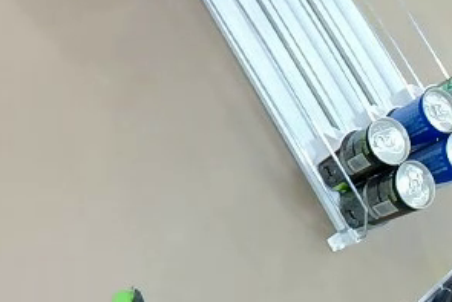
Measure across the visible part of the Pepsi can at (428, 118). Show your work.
Physical size ≈ 4.8 cm
Endpoints: (416, 99), (440, 137)
Size in pixels = √((440 - 416)² + (137 - 99)²) = 45 px
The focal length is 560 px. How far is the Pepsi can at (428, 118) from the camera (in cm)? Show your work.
Depth = focal length · physical size / size in pixels = 560 · 4.8 / 45 = 59.7 cm
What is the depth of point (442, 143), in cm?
58.7
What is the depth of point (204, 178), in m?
0.603
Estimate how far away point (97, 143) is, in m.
0.567
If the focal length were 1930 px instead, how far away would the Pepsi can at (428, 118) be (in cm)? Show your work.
Depth = focal length · physical size / size in pixels = 1930 · 4.8 / 45 = 205.9 cm
